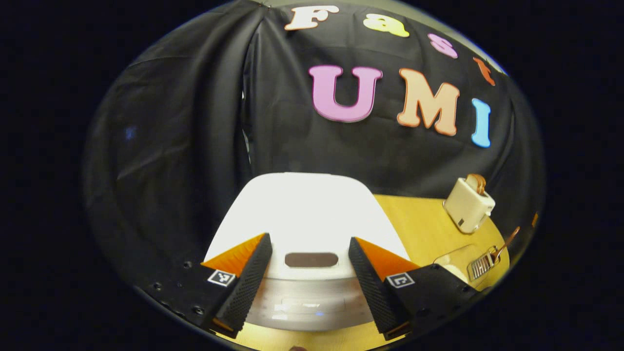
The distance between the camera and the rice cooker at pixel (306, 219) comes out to 0.204 meters.
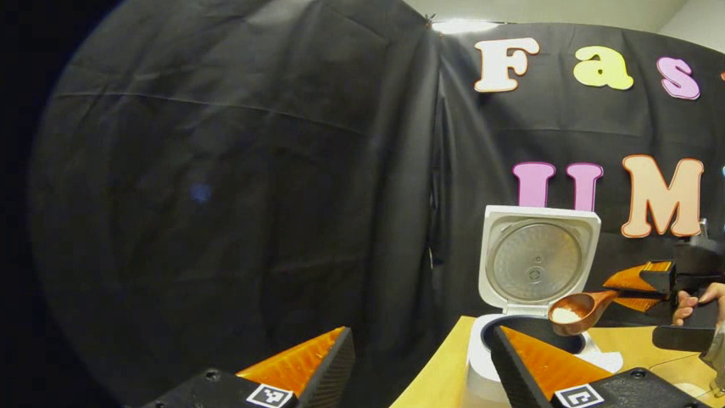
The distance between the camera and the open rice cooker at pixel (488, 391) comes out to 0.251 meters.
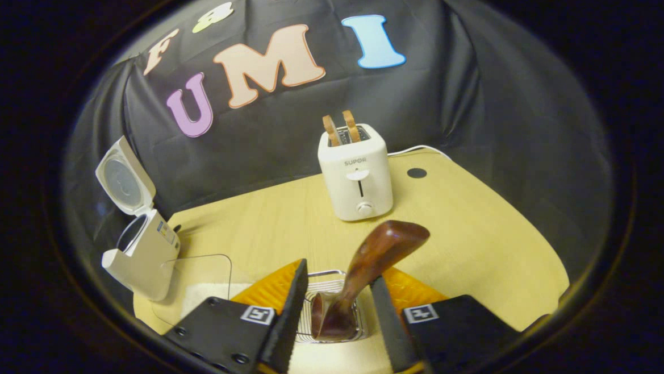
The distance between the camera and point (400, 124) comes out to 0.627 meters.
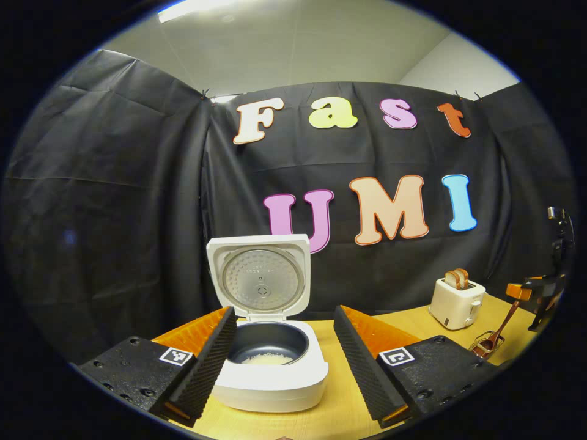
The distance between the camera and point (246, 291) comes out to 0.426 meters.
